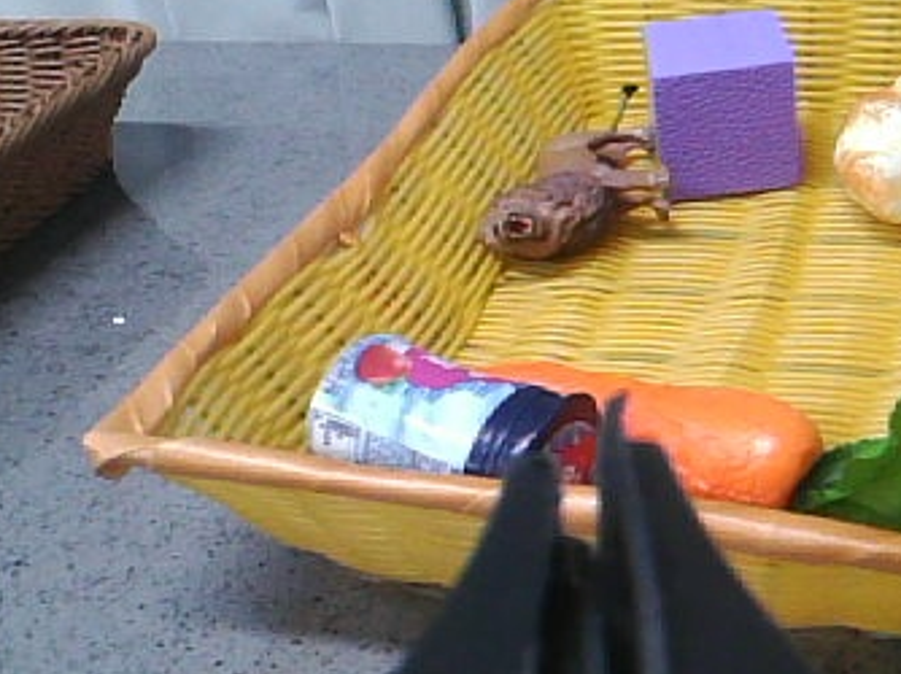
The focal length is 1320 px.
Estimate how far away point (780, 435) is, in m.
0.363
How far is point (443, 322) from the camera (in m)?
0.494
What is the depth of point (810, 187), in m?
0.573
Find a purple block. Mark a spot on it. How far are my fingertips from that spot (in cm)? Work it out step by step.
Where the fingertips would meet: pixel (600, 554), depth ≈ 11.7 cm
Purple block: pixel (721, 71), depth ≈ 54.1 cm
Ahead = object depth − fingertip depth = 54.1 − 11.7 = 42.4 cm
Right of the fingertips ≈ 6.0 cm
Down from the fingertips ≈ -8.0 cm
Total distance = √(ahead² + right² + down²) = √(42.4² + 6.0² + (-8.0)²) = 43.6 cm
